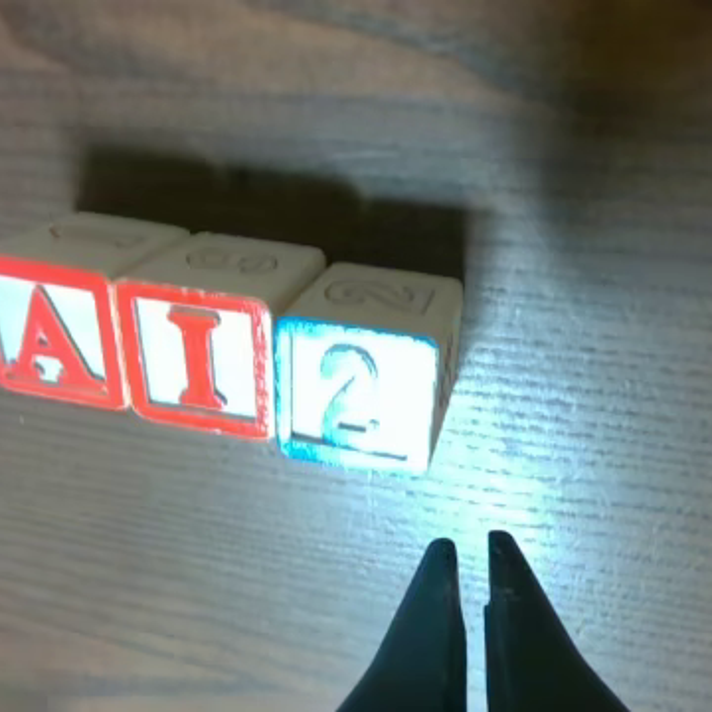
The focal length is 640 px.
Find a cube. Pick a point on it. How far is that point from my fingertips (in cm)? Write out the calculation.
Where the fingertips would meet: pixel (451, 588), depth ≈ 9.5 cm
Cube: pixel (38, 275), depth ≈ 11.6 cm
Ahead = object depth − fingertip depth = 11.6 − 9.5 = 2.1 cm
Right of the fingertips ≈ -7.6 cm
Down from the fingertips ≈ -4.9 cm
Distance = √(ahead² + right² + down²) = √(2.1² + (-7.6)² + (-4.9)²) = 9.3 cm
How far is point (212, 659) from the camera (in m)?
0.21
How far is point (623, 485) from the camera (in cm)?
15.2
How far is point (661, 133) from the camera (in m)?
0.12
